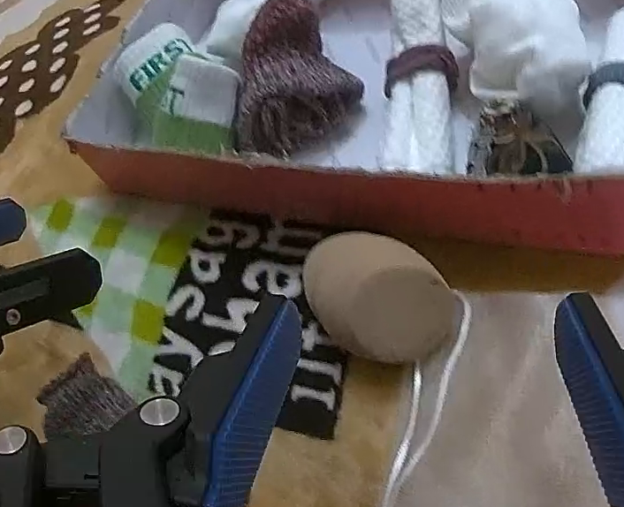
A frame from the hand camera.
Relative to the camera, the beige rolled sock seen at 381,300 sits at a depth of 0.17 m.
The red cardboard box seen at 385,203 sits 0.19 m from the camera.
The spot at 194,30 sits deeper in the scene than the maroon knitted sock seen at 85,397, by 0.15 m.
